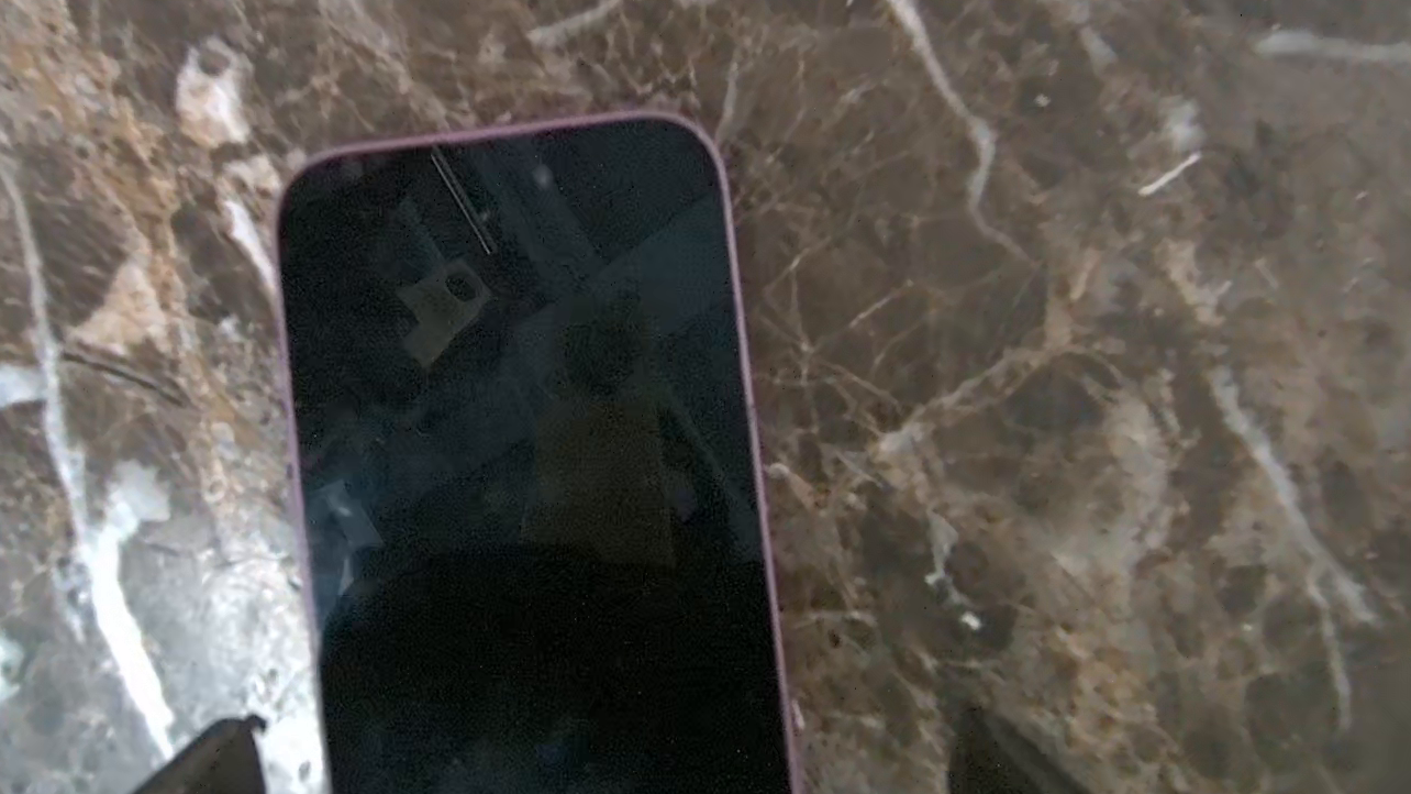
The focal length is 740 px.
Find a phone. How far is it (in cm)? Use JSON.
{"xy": [522, 481], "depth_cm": 11.9}
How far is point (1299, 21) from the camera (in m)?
0.130
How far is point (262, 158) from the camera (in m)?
0.123
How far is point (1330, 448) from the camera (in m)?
0.126
